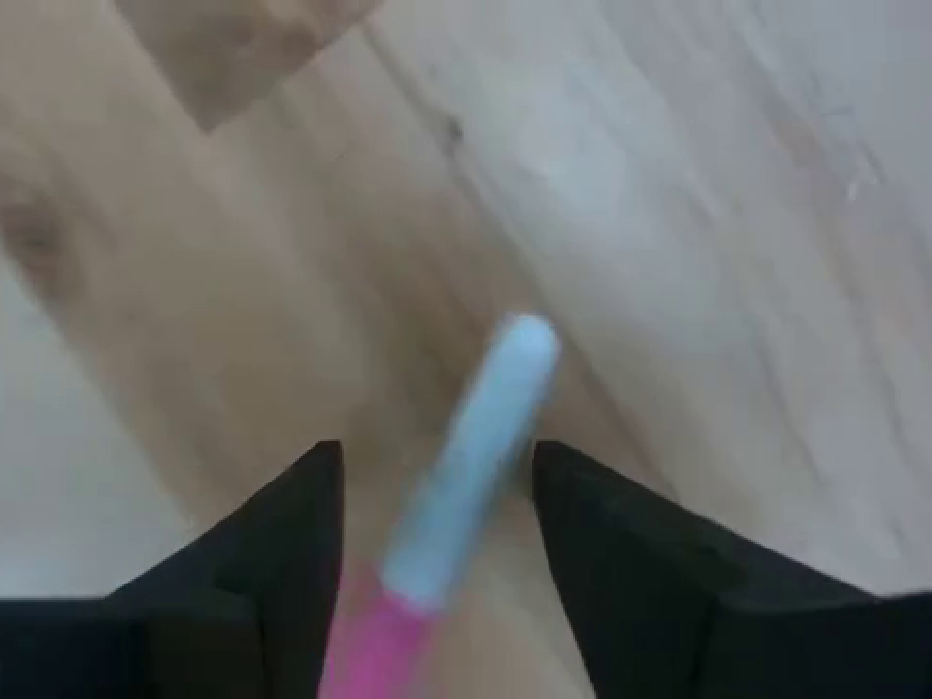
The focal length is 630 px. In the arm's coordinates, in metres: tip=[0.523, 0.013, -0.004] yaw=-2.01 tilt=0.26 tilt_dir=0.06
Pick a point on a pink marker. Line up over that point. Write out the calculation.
Pink marker: at (459, 484)
Where the gripper would land: (440, 458)
Offset right in the picture: about 0.003 m
Offset up in the picture: about -0.004 m
Picture right, in the arm's axes = (cos(yaw), sin(yaw)) = (cos(-2.01), sin(-2.01)) = (-0.425, -0.905)
Picture up, in the arm's axes = (-sin(yaw), cos(yaw)) = (0.905, -0.425)
Move = offset right * picture right + offset up * picture up = 0.003 * (-0.425, -0.905) + (-0.004) * (0.905, -0.425) = (-0.005, -0.001) m
Goal = tip + move = (0.523, 0.013) + (-0.005, -0.001) = (0.518, 0.012) m
Distance to move = sqrt((-0.005)^2 + (-0.001)^2) = 0.005 m
Lined up already (within 0.02 m)? 0.005 < 0.02, so yes
